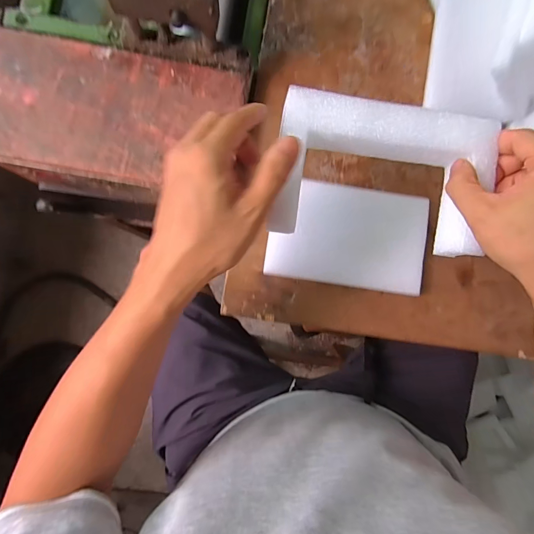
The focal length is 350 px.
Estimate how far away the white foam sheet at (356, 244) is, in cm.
39.4
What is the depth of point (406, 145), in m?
0.27
